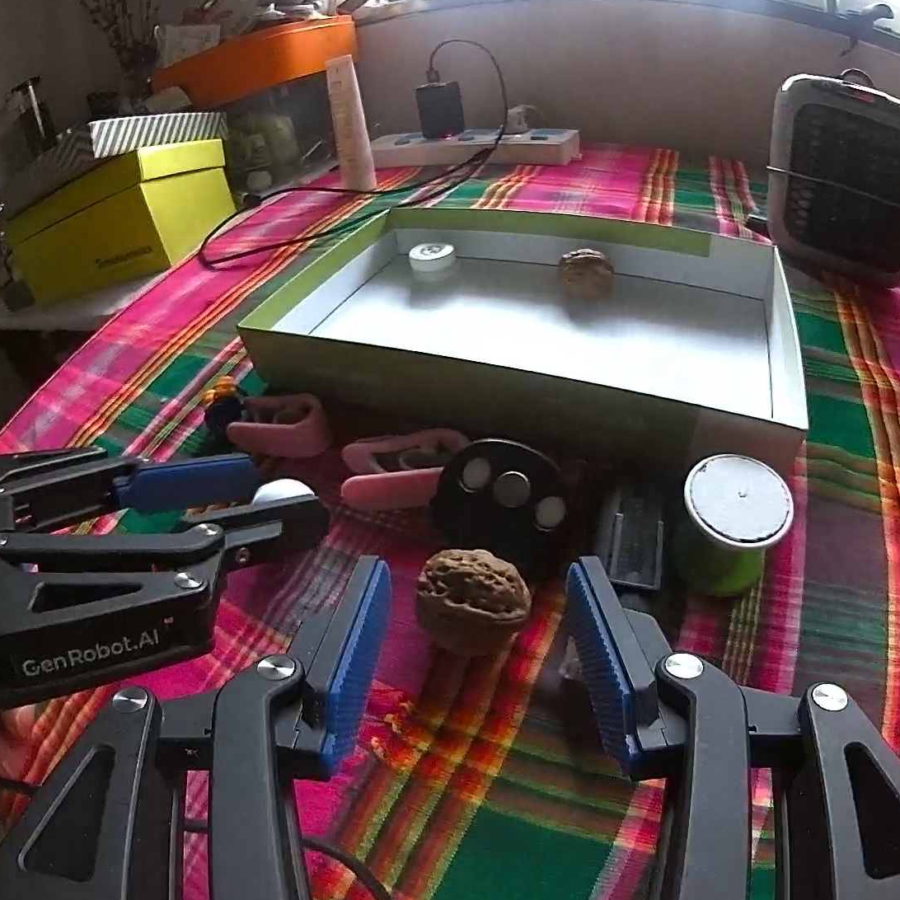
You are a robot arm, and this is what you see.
I'd like to know the width of the walnut at (475, 602).
Approximately 3.1cm.

Between the walnut at (475, 602) and the white cap at (735, 498), what's the distance?
Approximately 7.8cm.

the depth at the walnut at (475, 602)?
Approximately 12.8cm.

